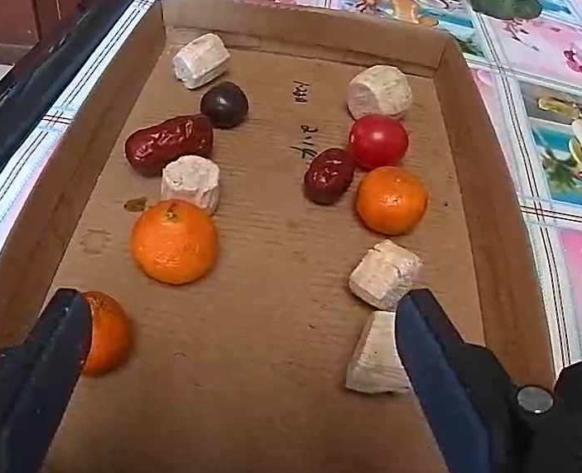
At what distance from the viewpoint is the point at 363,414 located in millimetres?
189

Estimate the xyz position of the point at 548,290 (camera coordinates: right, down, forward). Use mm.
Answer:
(133, 32, 239)

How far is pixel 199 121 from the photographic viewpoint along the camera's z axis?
0.803 feet

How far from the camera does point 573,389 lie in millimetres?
127

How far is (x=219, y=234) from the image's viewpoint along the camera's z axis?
0.769 feet

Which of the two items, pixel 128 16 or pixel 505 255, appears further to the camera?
pixel 128 16

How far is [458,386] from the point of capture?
8.7cm

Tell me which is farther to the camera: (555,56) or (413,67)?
(555,56)

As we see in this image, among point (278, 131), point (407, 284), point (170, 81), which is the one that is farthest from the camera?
point (170, 81)

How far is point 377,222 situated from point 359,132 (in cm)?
5.2

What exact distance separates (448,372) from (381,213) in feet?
0.48

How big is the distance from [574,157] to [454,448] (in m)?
0.30

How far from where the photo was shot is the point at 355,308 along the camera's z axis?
0.717 feet

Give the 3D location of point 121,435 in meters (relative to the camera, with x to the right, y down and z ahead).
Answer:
(-0.060, 0.076, 0.171)

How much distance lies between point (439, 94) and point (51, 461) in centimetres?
30.8

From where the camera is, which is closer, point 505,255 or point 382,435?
point 382,435

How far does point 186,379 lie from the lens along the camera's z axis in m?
0.19

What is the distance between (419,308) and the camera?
4.34 inches

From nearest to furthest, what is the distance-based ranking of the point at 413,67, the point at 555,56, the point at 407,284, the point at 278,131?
1. the point at 407,284
2. the point at 278,131
3. the point at 413,67
4. the point at 555,56

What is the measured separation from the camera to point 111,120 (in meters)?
0.26

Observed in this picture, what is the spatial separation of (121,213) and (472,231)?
0.579ft

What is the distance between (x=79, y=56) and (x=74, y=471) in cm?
27.0

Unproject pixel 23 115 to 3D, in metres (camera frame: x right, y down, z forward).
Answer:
(-0.161, -0.070, 0.271)
